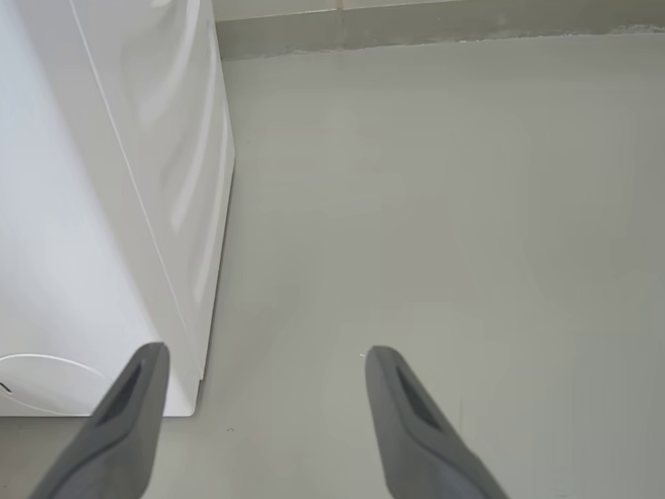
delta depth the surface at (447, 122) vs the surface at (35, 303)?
45.2cm
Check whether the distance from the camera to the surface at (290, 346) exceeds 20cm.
yep
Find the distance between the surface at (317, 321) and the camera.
51.3cm
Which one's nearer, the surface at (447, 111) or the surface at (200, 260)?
the surface at (200, 260)
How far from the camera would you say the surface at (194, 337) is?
41.9cm
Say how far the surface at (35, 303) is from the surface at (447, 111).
63.7cm
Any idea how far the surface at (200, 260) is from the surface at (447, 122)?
44.6cm
